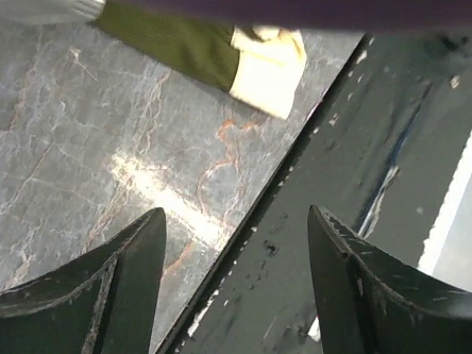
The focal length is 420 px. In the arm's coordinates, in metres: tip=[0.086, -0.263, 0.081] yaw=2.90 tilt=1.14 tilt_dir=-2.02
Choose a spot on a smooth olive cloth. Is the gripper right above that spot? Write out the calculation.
Smooth olive cloth: at (257, 64)
Going straight down, the gripper lands at: (178, 231)
Error right in the image ~ 0.039 m
Error up in the image ~ 0.095 m
Image right, in the arm's axes = (cos(yaw), sin(yaw)) = (cos(2.90), sin(2.90)) = (-0.971, 0.239)
Image up, in the arm's axes = (-sin(yaw), cos(yaw)) = (-0.239, -0.971)
Move = error right * image right + error up * image up = 0.039 * (-0.971, 0.239) + 0.095 * (-0.239, -0.971) = (-0.061, -0.083) m
Goal = tip + move = (0.086, -0.263) + (-0.061, -0.083) = (0.025, -0.346) m
Length of the move = sqrt((-0.061)**2 + (-0.083)**2) = 0.103 m
Lined up (within 0.02 m)? 0.103 >= 0.02, so no
